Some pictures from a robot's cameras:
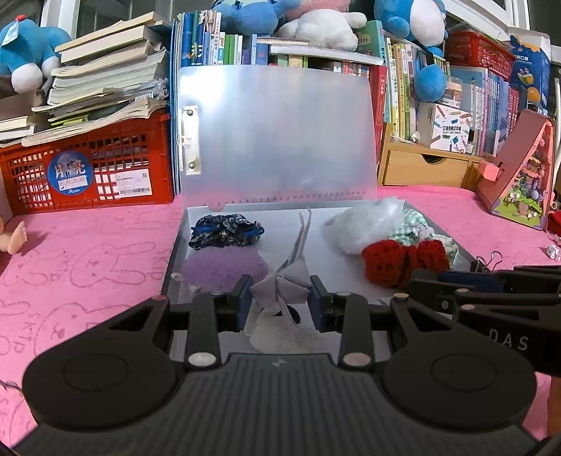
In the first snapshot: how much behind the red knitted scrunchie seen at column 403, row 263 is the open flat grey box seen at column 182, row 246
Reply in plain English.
The open flat grey box seen at column 182, row 246 is 0.034 metres farther back.
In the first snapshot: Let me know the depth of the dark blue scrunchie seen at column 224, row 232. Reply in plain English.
It's roughly 0.215 metres from the lens.
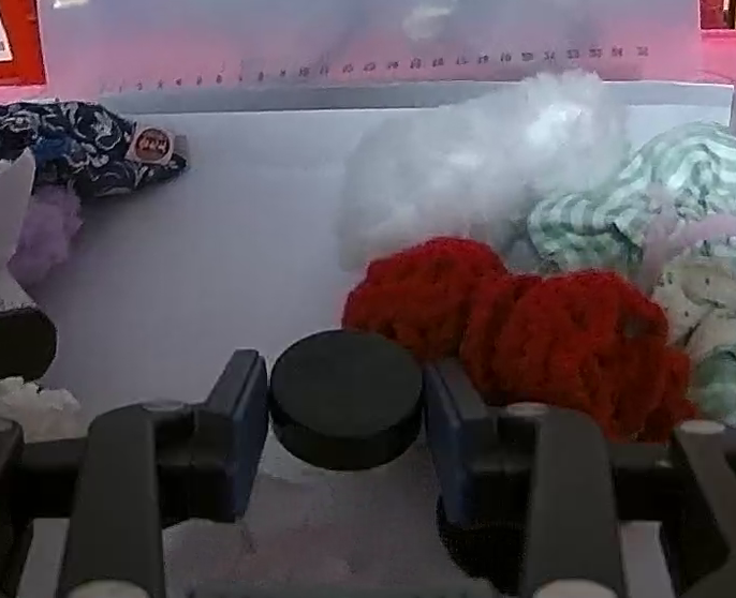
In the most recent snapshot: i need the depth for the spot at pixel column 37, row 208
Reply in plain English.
About 0.243 metres from the camera.
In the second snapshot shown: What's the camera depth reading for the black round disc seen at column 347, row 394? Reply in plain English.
0.127 metres, roughly.
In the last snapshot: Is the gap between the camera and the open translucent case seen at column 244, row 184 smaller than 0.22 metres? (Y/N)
N
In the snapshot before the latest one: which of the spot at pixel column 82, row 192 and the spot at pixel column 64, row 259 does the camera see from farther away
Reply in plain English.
The spot at pixel column 82, row 192 is farther.
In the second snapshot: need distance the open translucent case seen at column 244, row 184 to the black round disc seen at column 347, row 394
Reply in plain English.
Roughly 0.178 metres.
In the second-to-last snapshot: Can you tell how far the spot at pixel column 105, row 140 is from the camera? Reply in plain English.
It's roughly 0.321 metres from the lens.
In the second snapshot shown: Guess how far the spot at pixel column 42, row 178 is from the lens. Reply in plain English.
Its depth is about 0.250 metres.
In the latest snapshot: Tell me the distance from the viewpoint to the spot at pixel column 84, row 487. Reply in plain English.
The camera is 0.077 metres from the spot at pixel column 84, row 487.
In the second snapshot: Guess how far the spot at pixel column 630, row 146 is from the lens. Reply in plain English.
I'd say 0.213 metres.
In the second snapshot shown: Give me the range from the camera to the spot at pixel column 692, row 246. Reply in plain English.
It's about 0.181 metres away.
